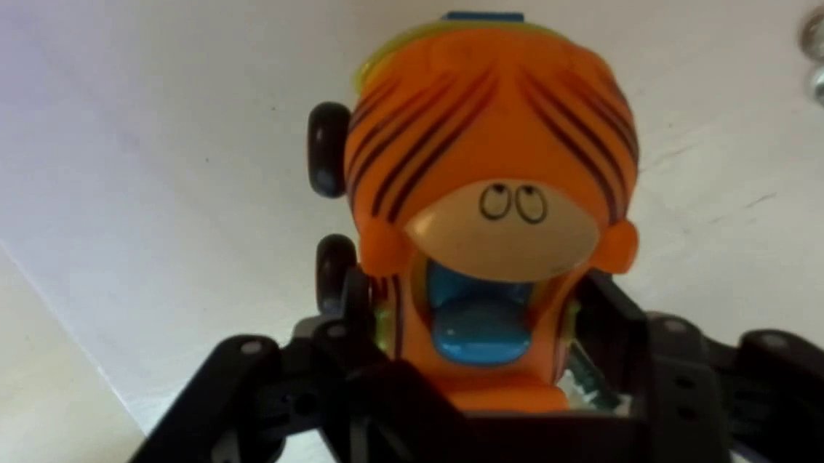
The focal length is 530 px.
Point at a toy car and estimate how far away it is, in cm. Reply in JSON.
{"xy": [477, 158], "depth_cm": 11.9}
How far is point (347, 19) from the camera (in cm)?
20.8
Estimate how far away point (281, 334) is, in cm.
24.8
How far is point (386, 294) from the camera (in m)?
0.143
